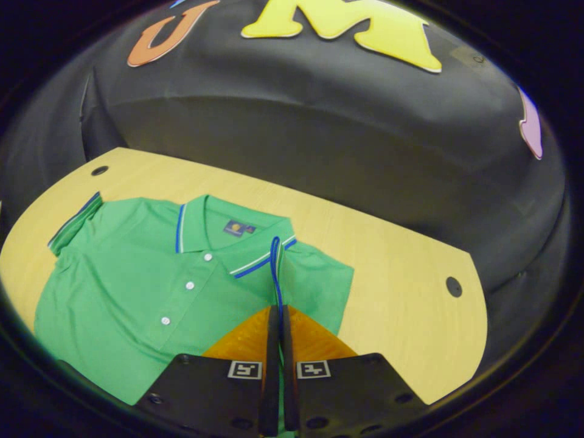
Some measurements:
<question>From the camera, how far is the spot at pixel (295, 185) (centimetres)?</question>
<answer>38.4 centimetres</answer>
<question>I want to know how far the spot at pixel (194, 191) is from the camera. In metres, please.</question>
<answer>0.318 metres</answer>
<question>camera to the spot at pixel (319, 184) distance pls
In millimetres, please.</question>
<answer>369 millimetres</answer>
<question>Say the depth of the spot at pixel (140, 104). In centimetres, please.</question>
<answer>28.8 centimetres</answer>
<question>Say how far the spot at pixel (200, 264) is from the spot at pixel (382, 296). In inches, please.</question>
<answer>9.3 inches</answer>
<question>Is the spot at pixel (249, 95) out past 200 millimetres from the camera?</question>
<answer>Yes</answer>
